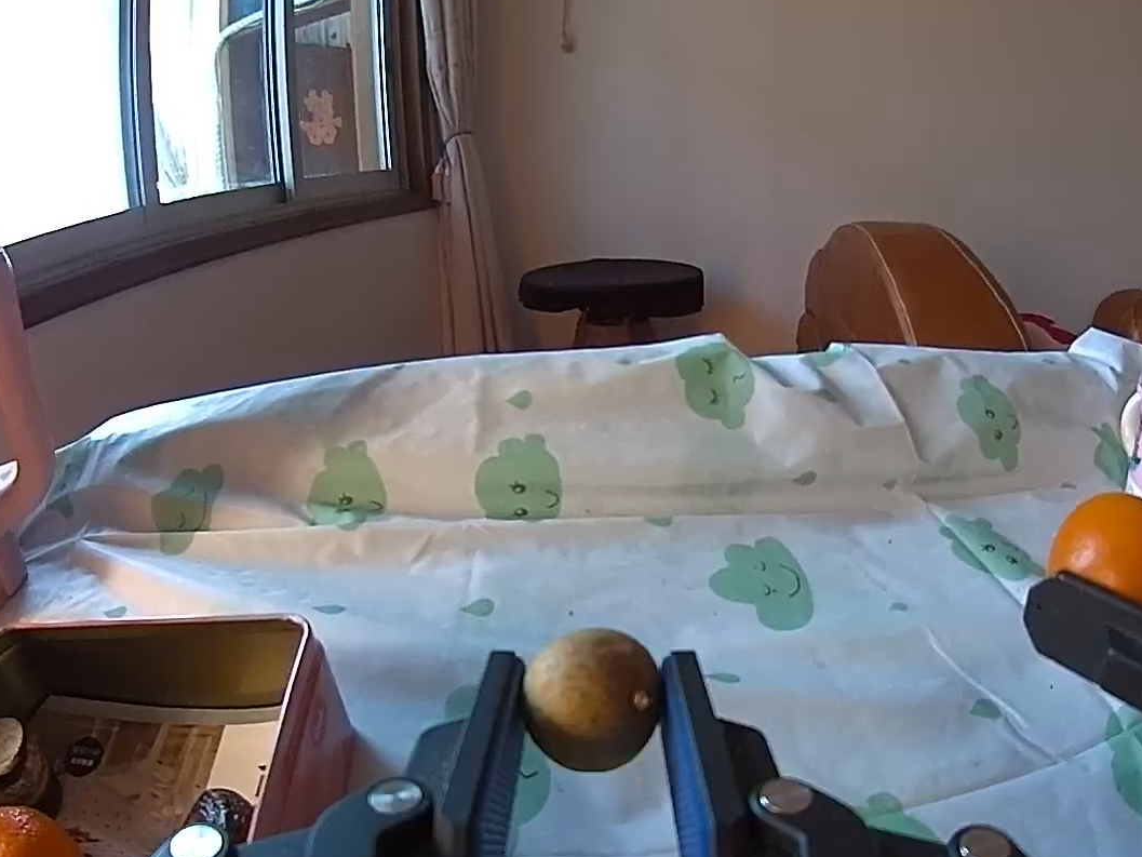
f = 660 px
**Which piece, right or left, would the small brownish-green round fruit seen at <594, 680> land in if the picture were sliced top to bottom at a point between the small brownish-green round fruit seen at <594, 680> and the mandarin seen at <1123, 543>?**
left

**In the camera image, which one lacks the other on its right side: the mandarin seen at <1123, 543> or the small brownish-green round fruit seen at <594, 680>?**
the mandarin

